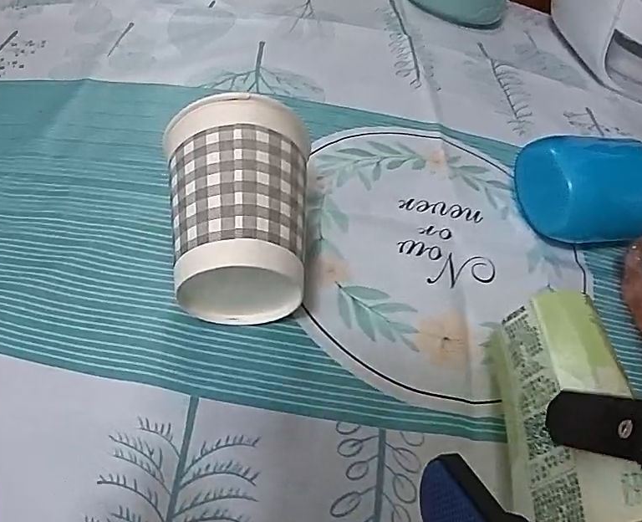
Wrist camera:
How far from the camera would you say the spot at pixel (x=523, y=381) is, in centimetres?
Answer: 19.2
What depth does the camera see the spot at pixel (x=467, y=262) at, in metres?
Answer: 0.277
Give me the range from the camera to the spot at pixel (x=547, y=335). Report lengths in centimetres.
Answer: 19.2
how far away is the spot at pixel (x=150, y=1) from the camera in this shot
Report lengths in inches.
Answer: 17.4
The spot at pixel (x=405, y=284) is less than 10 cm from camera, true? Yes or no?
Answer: No.
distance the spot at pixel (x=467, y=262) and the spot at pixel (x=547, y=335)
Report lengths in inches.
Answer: 3.6
